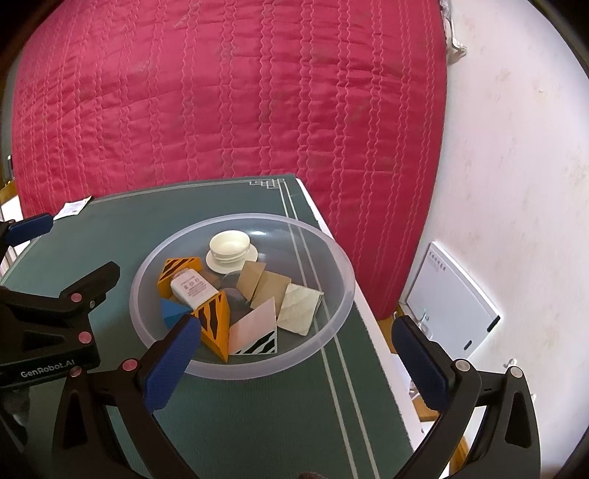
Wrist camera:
Find the distance between the green mat located at [258, 424] and the camera. Use inches. 5.0
What is the depth value of the spot at pixel [416, 246] in inches? 32.4
Give an estimate of the distance between the green mat located at [258, 424] and the spot at pixel [354, 352]. Use inches. 4.0
Camera-to-spot at pixel [220, 139] range in inches? 20.3
Are the camera and the spot at pixel [313, 419] more than 3.9 inches apart? yes
Check which of the spot at pixel [409, 280] and the spot at pixel [453, 300] is farther from the camera. spot at pixel [409, 280]
Along the optical axis, what's the offset from the spot at pixel [354, 352] to the spot at pixel [364, 167] in inches? 16.9
